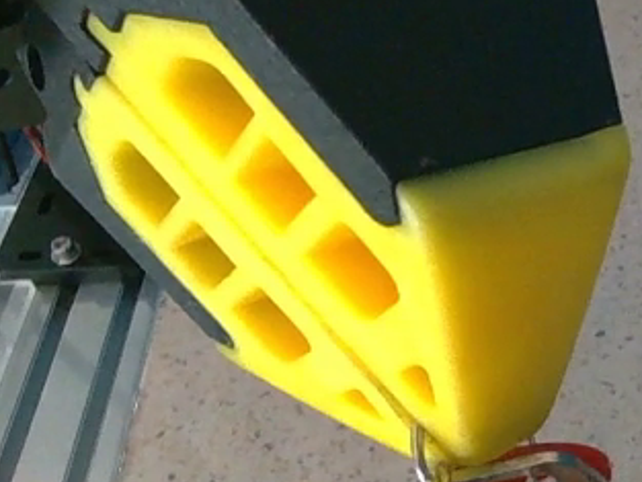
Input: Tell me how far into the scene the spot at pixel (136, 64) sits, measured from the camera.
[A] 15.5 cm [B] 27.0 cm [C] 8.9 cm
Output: C
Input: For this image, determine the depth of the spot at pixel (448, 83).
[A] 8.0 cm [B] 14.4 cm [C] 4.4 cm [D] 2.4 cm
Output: A
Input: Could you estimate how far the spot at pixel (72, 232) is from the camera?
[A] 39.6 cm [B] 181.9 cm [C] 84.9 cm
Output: A
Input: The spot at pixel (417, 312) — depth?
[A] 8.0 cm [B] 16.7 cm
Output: A
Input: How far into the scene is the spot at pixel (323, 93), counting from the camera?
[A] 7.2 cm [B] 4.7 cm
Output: A
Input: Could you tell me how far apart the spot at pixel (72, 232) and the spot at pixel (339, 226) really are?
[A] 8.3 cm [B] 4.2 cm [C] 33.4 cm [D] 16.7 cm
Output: C
